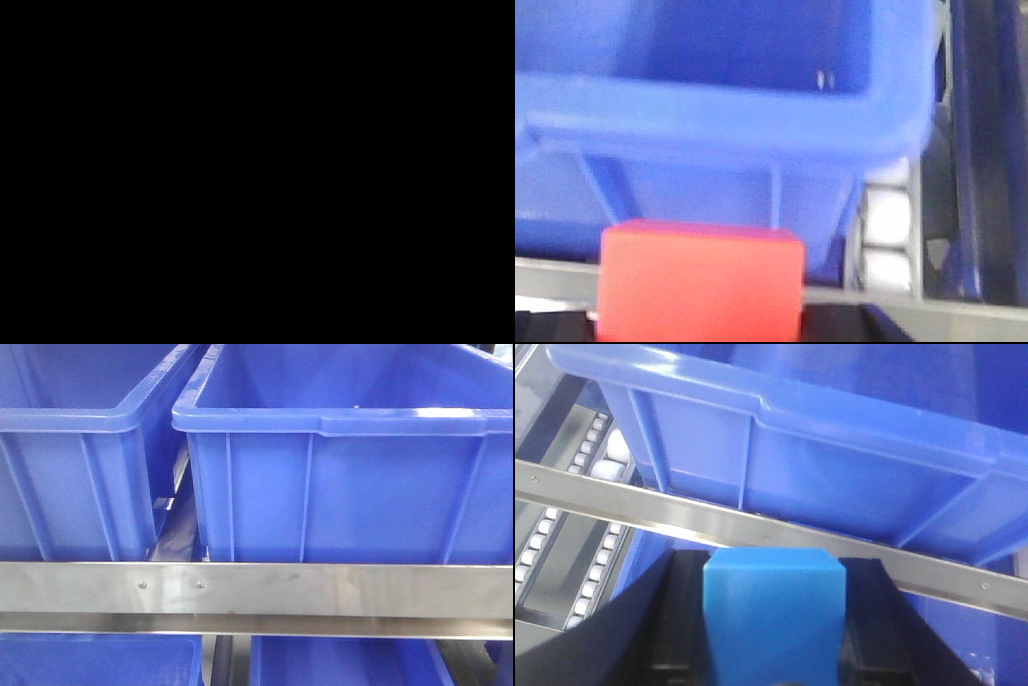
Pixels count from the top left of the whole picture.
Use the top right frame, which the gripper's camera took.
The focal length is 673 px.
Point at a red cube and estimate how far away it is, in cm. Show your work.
Pixel: (698, 331)
Edge pixels: (596, 327), (800, 341)
Size in pixels = √((800 - 596)² + (341 - 327)²) = 204 px
Actual size ≈ 3.3 cm
Distance from the camera = focal length · actual size / size in pixels = 673 · 3.3 / 204 = 10.9 cm
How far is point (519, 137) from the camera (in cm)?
20.4
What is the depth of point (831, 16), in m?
0.419
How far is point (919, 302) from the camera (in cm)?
31.9
